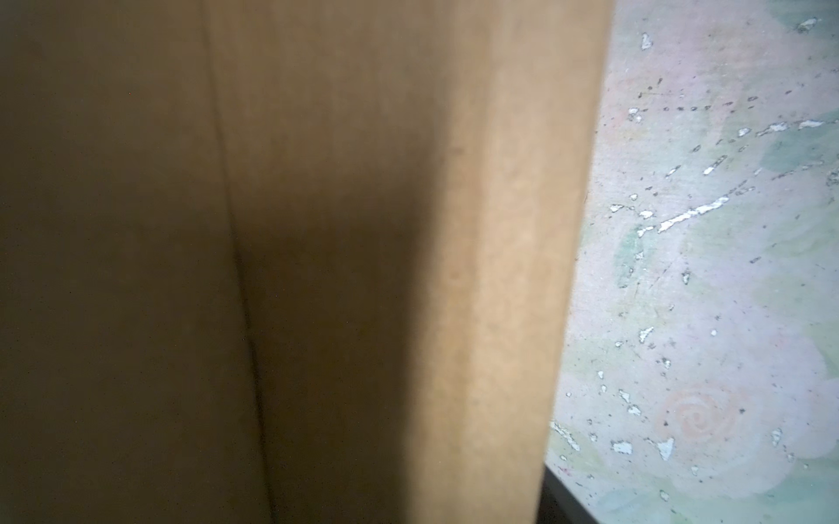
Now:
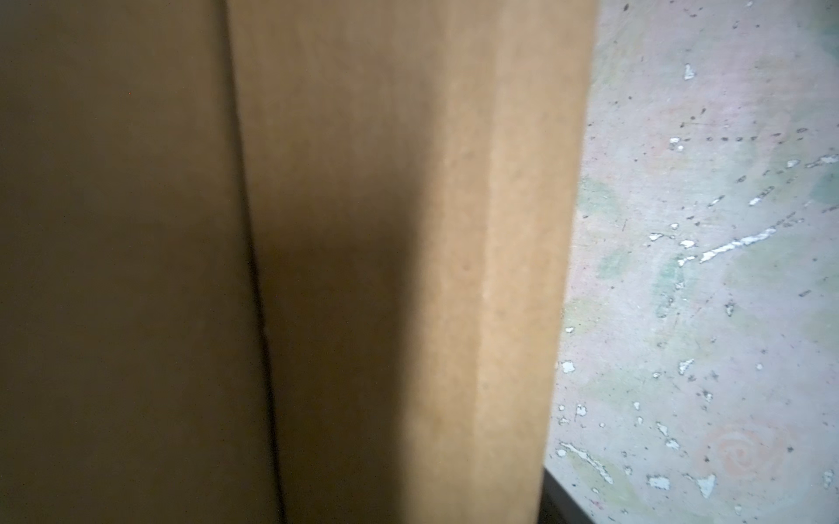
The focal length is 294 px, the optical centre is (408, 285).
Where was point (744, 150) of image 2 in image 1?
[699, 120]
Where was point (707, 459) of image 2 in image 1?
[666, 423]
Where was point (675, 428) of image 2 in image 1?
[636, 395]
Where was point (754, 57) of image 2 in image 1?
[708, 25]
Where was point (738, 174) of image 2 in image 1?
[693, 144]
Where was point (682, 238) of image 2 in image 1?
[641, 208]
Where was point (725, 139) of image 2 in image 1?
[681, 109]
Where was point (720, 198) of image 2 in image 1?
[676, 168]
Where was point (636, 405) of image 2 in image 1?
[600, 374]
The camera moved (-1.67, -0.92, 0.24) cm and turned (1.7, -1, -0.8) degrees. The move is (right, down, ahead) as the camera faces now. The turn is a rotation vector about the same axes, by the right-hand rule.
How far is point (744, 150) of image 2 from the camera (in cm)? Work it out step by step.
Match in image 1: (699, 120)
Lens distortion: small, but non-square pixels can throw off triangulation
Depth by eye ≈ 15.1 cm
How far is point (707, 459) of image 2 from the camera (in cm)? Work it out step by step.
Match in image 1: (666, 423)
Lens distortion: small, but non-square pixels can throw off triangulation
Depth by eye ≈ 18.3 cm
